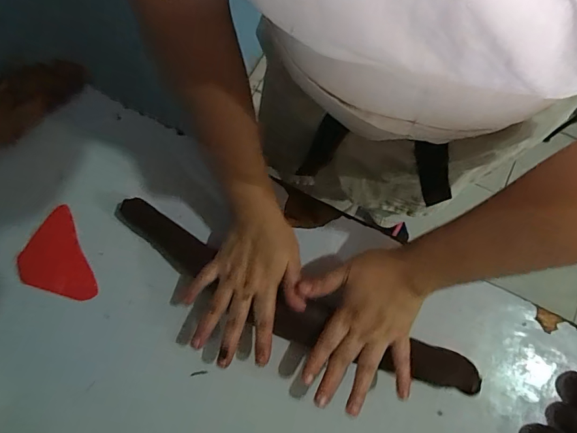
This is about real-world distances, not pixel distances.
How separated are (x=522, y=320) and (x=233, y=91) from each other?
0.435 m

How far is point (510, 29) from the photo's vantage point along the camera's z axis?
0.196m

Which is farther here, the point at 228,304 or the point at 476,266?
the point at 228,304

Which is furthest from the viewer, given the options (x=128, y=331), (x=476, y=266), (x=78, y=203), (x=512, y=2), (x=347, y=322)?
(x=78, y=203)

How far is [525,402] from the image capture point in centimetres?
46.7

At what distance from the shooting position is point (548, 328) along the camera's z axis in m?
0.493

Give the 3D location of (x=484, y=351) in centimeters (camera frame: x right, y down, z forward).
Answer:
(23.8, 16.3, 49.3)

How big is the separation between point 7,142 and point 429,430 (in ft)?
2.374

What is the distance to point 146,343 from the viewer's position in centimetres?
49.9

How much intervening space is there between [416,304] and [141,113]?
0.470 metres

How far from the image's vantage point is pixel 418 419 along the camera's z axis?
0.468 metres

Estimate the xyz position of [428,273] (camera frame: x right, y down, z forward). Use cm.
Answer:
(14.3, 5.9, 41.4)

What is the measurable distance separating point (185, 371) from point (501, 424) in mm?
374

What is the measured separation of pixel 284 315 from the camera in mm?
466

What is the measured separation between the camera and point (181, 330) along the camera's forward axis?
0.508 m

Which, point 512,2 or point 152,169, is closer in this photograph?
point 512,2

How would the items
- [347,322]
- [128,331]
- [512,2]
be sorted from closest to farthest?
[512,2] → [347,322] → [128,331]

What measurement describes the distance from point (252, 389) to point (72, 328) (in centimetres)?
24.4

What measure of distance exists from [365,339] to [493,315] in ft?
0.590

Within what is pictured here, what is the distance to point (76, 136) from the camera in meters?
0.625

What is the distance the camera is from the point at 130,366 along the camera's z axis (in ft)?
1.602

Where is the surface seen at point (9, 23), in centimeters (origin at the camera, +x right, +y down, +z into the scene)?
(-43.7, -30.1, 62.2)

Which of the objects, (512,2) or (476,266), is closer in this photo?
(512,2)
